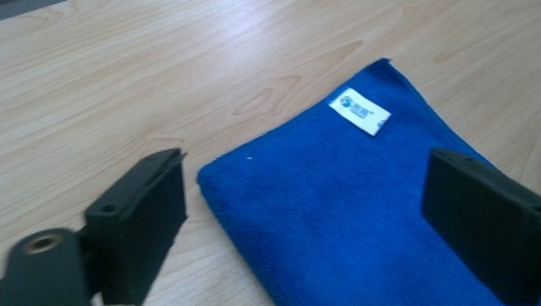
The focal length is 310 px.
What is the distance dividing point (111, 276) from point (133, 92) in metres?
0.178

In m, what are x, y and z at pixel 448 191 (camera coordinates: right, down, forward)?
(0.050, 0.011, 0.086)

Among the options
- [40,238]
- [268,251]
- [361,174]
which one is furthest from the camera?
[361,174]

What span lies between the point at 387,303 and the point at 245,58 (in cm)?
19.0

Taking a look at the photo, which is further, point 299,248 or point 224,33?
point 224,33

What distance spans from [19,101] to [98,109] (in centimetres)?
5.4

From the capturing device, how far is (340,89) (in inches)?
8.72

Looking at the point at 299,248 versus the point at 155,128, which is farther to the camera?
the point at 155,128

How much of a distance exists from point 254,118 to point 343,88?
0.226ft

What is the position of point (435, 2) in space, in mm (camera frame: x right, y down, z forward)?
(164, -150, 300)

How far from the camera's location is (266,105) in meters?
0.217

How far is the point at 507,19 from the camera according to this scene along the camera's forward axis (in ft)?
0.959

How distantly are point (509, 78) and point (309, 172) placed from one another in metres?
0.195

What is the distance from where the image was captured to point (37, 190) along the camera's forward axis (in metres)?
0.175

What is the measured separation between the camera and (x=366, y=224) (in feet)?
0.573

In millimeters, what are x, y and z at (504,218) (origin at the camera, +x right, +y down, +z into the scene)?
(52, 14, 67)

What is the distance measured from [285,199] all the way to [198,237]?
0.172 feet

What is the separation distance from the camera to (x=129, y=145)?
0.636 feet

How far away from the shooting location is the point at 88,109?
206 mm

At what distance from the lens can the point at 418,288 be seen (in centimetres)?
15.7

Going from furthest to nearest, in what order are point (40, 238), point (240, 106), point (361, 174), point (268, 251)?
point (240, 106) > point (361, 174) > point (268, 251) > point (40, 238)

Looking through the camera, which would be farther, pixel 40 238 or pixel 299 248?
pixel 299 248

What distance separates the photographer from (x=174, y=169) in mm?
87
